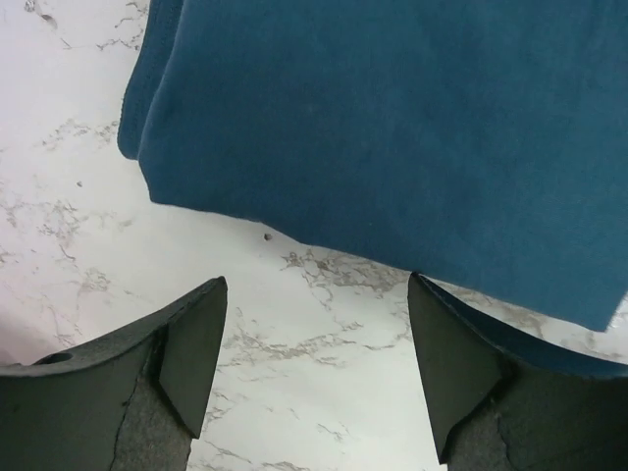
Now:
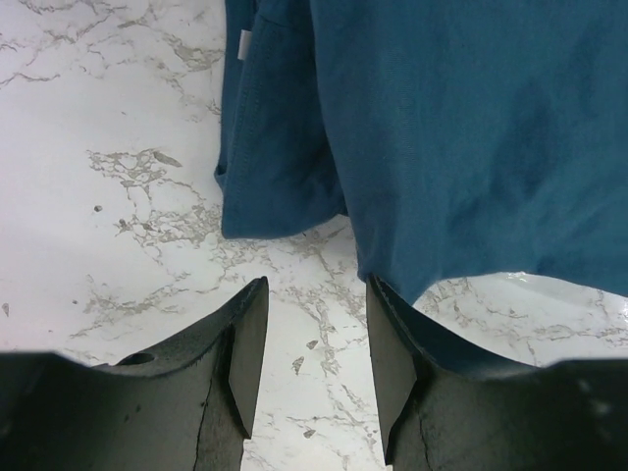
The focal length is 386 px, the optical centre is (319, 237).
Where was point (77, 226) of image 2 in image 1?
[237, 253]
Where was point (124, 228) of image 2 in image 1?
[293, 262]
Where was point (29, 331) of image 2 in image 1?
hidden
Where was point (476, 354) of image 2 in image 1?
on the gripper
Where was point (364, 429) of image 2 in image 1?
out of view
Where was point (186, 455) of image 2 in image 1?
on the gripper
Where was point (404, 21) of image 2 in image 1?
out of view
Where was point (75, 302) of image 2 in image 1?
hidden
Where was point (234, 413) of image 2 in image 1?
on the gripper
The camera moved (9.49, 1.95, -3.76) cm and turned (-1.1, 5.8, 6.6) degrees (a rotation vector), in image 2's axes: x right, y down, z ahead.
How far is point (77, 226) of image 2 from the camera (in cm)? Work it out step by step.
Match in image 1: (237, 253)
Lens distortion: small
Corrected for the turn = (237, 253) rotated by (1.1, -5.8, -6.6) degrees = (197, 258)
Disparity in x = 197 - 77 = 120 px
Pixels from centre = 197 - 319 = -122 px
Depth = (focal length × move right - pixels from centre × move ahead) / disparity = (386 × 9.49 - (-122) × (-3.76)) / 120 = (3663.14 - 458.72) / 120 = 3204.42 / 120 = 26.7 cm
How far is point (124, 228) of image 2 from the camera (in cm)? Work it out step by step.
Match in image 1: (293, 262)
Lens distortion: small
Corrected for the turn = (293, 262) rotated by (1.1, -5.8, -6.6) degrees = (256, 260)
Disparity in x = 256 - 124 = 132 px
Pixels from centre = 256 - 319 = -63 px
Depth = (focal length × move right - pixels from centre × move ahead) / disparity = (386 × 9.49 - (-63) × (-3.76)) / 132 = (3663.14 - 236.88) / 132 = 3426.26 / 132 = 26.0 cm
